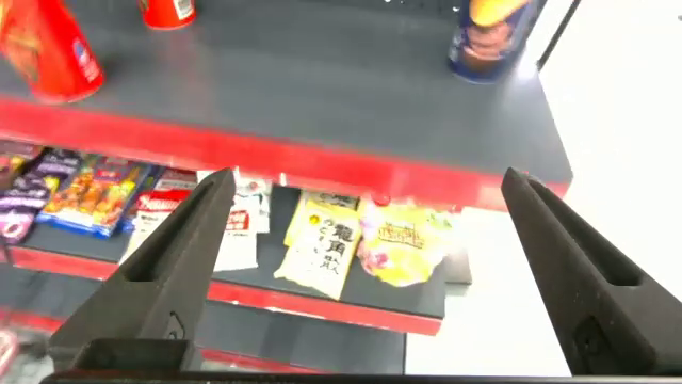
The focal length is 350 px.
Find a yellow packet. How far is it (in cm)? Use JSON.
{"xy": [315, 265], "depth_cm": 68.9}
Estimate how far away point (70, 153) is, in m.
0.828
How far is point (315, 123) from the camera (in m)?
0.350
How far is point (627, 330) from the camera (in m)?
0.069
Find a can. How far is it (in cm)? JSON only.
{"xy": [493, 19], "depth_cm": 35.8}
